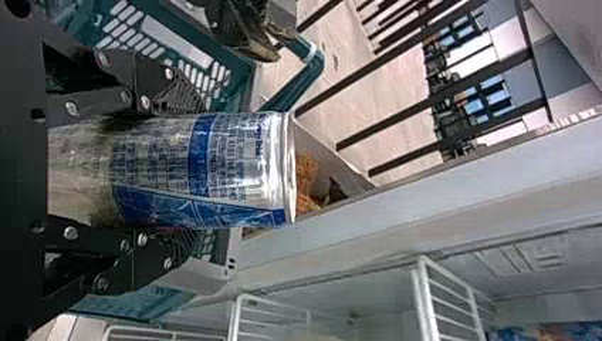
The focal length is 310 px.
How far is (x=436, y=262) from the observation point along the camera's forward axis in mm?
342

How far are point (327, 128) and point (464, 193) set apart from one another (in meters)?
1.217

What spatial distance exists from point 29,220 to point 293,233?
0.296 meters

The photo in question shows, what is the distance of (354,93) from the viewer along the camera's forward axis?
1.918 metres

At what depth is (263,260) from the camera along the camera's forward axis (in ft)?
1.229

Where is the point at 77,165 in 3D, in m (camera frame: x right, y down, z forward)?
(-0.097, -0.002, 0.130)

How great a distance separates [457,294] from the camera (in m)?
0.374

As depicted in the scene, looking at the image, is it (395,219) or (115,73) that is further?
(395,219)

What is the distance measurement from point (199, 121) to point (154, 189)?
3.5cm

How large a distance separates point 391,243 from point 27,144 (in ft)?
0.960

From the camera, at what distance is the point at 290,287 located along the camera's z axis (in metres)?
0.450

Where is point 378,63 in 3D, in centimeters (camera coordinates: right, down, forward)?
(26.2, -38.3, 111.2)

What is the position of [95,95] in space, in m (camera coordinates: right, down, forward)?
(-0.072, -0.025, 0.105)

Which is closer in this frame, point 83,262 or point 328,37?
point 83,262

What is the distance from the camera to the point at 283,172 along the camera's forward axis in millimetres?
128

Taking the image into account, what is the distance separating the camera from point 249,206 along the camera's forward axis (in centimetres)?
12.7

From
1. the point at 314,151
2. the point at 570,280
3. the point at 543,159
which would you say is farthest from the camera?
the point at 314,151

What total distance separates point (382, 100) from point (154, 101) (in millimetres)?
2356

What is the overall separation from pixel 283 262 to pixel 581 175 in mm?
285

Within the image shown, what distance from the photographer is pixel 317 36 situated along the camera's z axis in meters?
1.744

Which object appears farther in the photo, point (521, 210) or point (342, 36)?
point (342, 36)

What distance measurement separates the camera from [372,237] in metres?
0.300

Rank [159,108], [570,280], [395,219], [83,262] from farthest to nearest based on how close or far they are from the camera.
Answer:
[570,280] → [395,219] → [159,108] → [83,262]
